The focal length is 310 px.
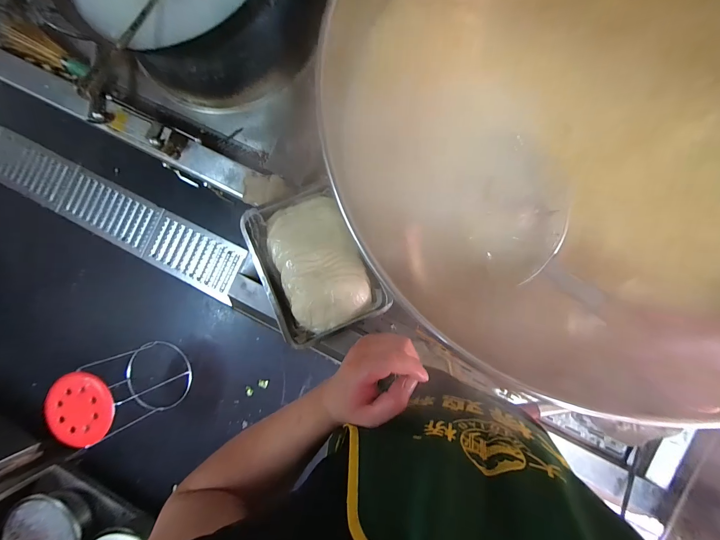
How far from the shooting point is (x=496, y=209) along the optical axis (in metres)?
0.570

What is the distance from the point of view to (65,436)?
1.160m

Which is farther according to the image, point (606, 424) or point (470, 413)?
point (606, 424)

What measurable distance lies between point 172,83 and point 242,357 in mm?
1222

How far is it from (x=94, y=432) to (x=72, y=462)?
28.35 inches

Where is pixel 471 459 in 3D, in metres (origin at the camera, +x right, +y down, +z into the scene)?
(0.108, 0.184, 0.298)

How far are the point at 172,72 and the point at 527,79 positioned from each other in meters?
0.840

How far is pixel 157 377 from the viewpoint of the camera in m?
1.589

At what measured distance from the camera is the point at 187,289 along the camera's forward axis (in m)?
1.721

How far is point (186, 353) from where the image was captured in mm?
1641

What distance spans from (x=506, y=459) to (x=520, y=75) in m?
0.611

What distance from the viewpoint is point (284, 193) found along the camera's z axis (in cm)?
75.1

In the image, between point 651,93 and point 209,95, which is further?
point 209,95

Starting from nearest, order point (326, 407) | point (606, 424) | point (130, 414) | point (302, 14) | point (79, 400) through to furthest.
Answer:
1. point (326, 407)
2. point (606, 424)
3. point (302, 14)
4. point (79, 400)
5. point (130, 414)

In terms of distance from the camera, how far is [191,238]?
1666 millimetres

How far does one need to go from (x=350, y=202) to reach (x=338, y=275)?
0.560 ft

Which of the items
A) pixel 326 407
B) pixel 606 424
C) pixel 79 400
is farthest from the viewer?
pixel 79 400

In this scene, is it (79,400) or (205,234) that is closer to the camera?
(79,400)

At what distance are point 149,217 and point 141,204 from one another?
91mm

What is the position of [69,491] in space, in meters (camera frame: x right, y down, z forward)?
(-1.328, 1.013, 1.399)

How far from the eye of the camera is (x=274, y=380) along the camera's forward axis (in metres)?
1.577

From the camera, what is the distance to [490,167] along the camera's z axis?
1.850 feet

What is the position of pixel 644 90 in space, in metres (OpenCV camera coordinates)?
(0.516, -0.325, 0.556)
